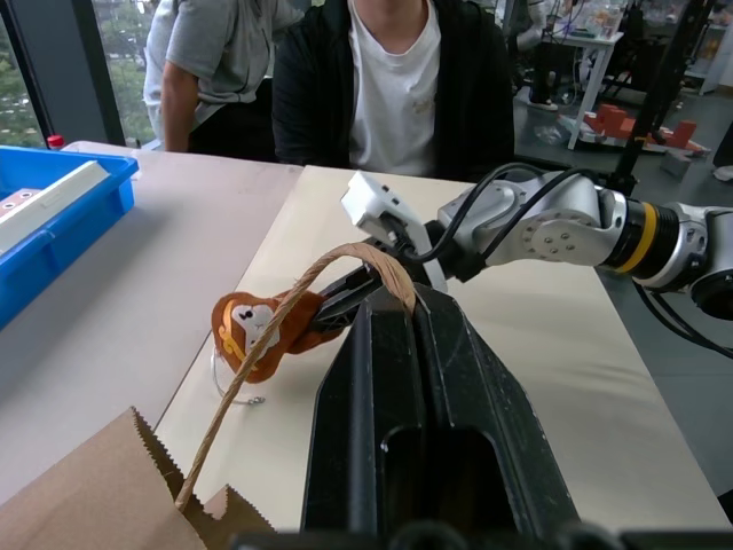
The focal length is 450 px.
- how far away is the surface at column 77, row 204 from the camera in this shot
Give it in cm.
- Close to 46.1 centimetres.
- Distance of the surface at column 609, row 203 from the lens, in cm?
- It's roughly 33.0 centimetres from the lens.
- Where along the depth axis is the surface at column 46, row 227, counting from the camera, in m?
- 0.419 metres or so.
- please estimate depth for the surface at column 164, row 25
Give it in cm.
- 121.3 centimetres.
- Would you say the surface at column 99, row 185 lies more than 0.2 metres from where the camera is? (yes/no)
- Yes.
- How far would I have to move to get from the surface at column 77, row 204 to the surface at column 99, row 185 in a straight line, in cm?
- Roughly 4.8 centimetres.
